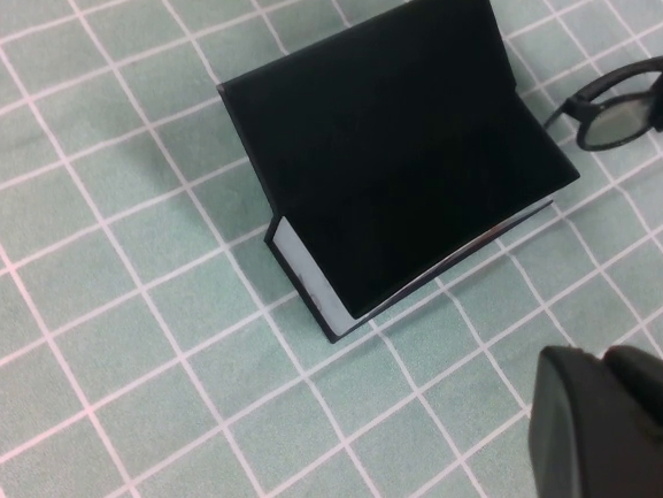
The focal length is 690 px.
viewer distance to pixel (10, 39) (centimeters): 37.5
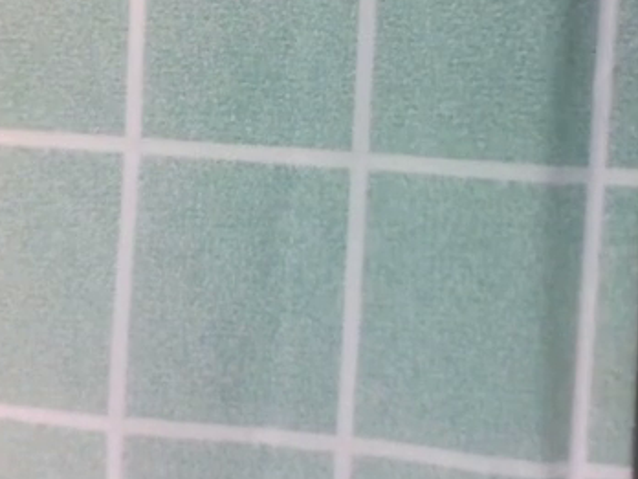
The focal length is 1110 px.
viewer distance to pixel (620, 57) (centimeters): 16.9
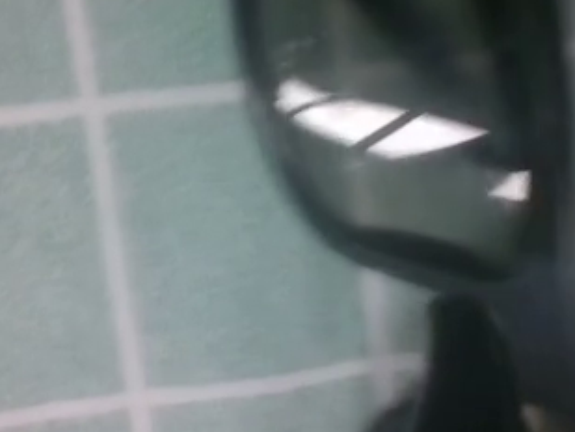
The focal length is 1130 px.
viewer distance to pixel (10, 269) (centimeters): 17.3
